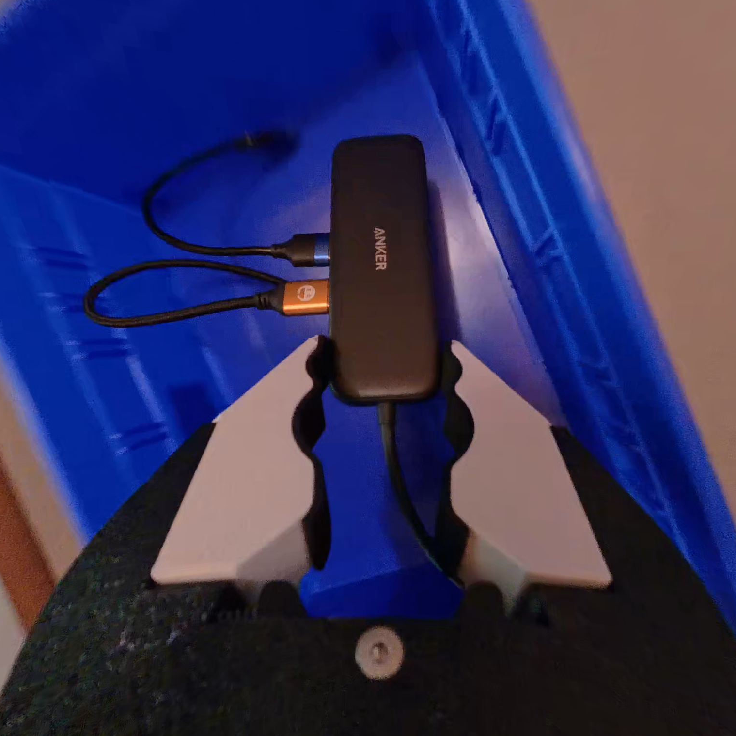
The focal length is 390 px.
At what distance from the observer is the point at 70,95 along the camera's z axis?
0.171 metres

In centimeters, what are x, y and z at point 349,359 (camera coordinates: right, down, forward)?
(-0.6, -0.3, 13.9)

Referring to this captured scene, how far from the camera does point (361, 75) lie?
207 millimetres

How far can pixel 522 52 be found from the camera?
0.332ft

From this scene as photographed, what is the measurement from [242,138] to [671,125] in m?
0.210

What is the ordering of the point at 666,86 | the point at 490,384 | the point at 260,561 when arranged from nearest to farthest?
1. the point at 260,561
2. the point at 490,384
3. the point at 666,86

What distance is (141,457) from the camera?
19.0 cm

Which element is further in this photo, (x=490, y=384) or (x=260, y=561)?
(x=490, y=384)

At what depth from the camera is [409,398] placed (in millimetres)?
134

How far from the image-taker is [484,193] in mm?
182

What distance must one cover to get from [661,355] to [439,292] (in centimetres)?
12.4

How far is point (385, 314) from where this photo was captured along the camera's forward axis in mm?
144

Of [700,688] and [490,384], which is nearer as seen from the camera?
[700,688]

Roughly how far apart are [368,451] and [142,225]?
0.195 metres

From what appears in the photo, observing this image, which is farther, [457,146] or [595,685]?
[457,146]

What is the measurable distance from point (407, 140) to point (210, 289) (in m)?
0.148

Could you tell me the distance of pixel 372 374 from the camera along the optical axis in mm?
136

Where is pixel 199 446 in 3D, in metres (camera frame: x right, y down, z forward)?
(-0.038, 0.018, 0.089)

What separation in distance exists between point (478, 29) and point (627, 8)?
0.377 feet

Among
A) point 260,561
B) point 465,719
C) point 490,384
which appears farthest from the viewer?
point 490,384

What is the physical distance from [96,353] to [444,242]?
17.9 centimetres

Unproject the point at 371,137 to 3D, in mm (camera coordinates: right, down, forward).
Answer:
(2, -96, 168)

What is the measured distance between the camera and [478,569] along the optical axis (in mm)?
69
